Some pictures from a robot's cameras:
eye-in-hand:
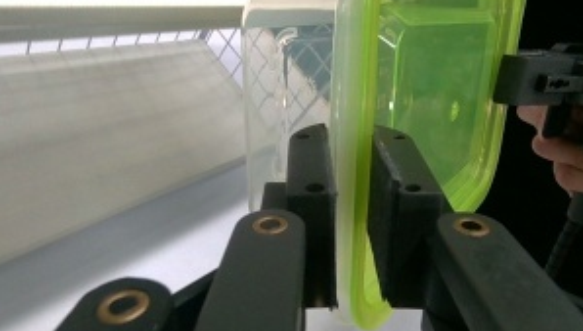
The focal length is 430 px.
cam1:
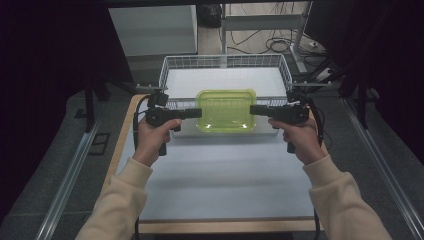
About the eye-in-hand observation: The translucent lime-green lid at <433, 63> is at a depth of 7 inches.
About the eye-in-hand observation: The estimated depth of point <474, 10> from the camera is 7 inches.
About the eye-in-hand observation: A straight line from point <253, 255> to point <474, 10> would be 7 inches long.
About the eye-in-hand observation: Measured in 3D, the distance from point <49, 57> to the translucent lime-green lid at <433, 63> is 13 inches.
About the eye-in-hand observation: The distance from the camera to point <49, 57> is 15 inches.
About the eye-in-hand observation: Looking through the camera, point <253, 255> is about 3 inches away.
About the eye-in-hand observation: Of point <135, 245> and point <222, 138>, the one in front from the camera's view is point <135, 245>.
